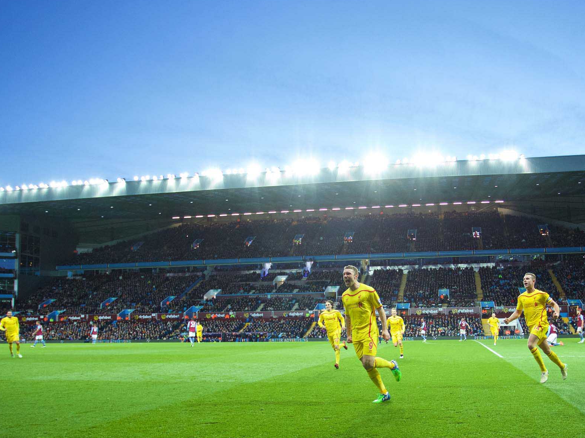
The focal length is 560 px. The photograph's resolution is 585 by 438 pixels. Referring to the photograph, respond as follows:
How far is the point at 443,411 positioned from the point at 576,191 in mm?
53962

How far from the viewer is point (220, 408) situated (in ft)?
28.6

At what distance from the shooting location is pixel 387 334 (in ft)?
28.2

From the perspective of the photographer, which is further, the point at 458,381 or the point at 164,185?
the point at 164,185

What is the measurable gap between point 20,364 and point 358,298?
15.9 meters

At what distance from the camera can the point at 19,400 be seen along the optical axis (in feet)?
33.8

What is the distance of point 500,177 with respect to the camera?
159 ft

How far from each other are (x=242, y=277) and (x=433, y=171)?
26820mm

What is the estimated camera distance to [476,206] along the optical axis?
215ft

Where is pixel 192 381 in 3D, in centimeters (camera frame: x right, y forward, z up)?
(-228, 1298, -372)

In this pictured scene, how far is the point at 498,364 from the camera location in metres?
15.4

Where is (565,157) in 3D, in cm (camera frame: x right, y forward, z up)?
(2232, 4402, 503)

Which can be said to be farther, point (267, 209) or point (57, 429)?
point (267, 209)

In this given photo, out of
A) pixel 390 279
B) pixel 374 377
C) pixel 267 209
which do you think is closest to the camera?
pixel 374 377

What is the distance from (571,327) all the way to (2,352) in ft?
130

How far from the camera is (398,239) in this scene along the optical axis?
208 ft

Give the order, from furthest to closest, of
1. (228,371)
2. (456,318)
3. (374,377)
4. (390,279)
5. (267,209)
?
(267,209)
(390,279)
(456,318)
(228,371)
(374,377)

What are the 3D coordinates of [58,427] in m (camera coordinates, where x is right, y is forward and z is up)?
(-3.06, 7.60, -2.75)

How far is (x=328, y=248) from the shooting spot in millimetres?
64854

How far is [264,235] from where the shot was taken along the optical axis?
6923 cm

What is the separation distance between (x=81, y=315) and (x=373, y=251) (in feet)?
103

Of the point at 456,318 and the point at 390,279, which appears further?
the point at 390,279

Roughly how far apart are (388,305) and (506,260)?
15.7 meters
